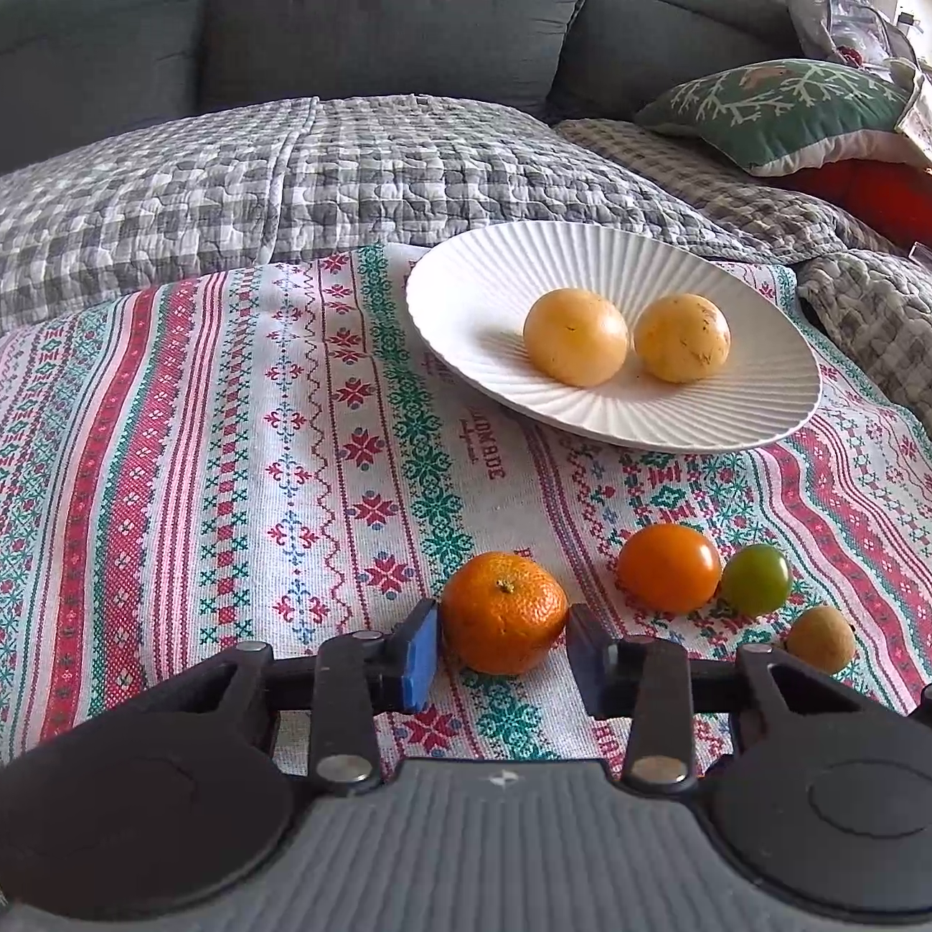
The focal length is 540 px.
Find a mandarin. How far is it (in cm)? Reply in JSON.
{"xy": [501, 609], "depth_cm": 13.8}
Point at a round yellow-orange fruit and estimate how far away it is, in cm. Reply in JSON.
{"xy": [576, 337], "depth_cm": 22.3}
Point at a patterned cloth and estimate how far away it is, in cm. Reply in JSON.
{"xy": [181, 470], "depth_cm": 18.8}
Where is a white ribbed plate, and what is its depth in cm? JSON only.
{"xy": [473, 288], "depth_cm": 26.5}
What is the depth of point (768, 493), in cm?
22.3
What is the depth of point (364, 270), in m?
0.300
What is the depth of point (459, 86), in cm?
62.6
